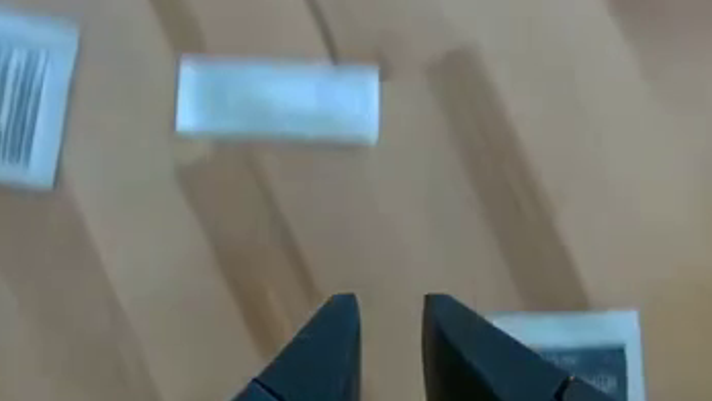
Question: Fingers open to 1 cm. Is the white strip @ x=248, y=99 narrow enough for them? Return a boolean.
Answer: False

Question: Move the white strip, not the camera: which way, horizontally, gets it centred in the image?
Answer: Right.

